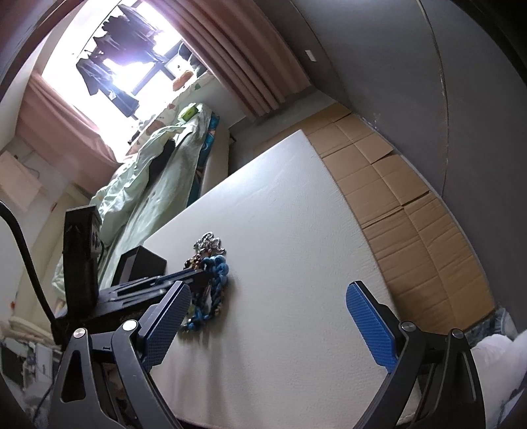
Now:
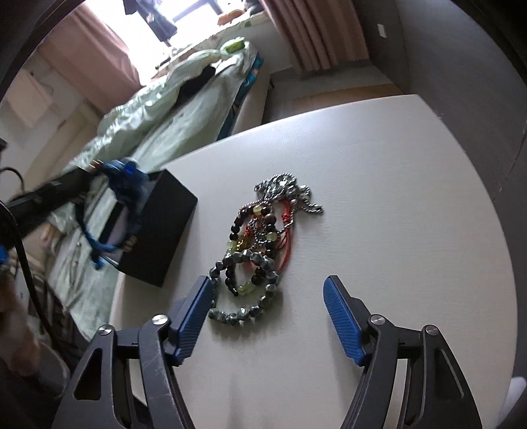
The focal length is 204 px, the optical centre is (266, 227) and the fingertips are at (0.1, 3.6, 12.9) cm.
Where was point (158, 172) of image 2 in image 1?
[137, 247]
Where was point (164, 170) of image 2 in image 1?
[140, 247]
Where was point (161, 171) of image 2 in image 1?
[138, 247]
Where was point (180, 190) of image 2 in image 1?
[153, 258]
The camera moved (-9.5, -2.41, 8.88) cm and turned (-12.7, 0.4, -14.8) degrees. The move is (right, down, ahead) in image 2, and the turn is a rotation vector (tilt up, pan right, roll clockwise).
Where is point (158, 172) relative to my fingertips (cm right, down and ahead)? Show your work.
Same point in image 1: (137, 247)
Lens distortion: too large to triangulate
Estimated depth ≈ 19.9 cm
Right of the camera ≈ -12.1 cm
Down from the camera ≈ -6.2 cm
Offset = (right, down, depth) - fingertips = (-12.1, -6.2, 19.9) - (0.1, 3.6, 12.9) = (-12.2, -9.8, 7.0) cm
Between the fingers? no
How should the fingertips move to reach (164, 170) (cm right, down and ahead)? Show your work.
Same point in image 1: (140, 247)
Lens distortion: too large to triangulate
Estimated depth ≈ 18.9 cm
Right of the camera ≈ -10.6 cm
Down from the camera ≈ -6.0 cm
Offset = (right, down, depth) - fingertips = (-10.6, -6.0, 18.9) - (0.1, 3.6, 12.9) = (-10.7, -9.6, 6.0) cm
Between the fingers? no
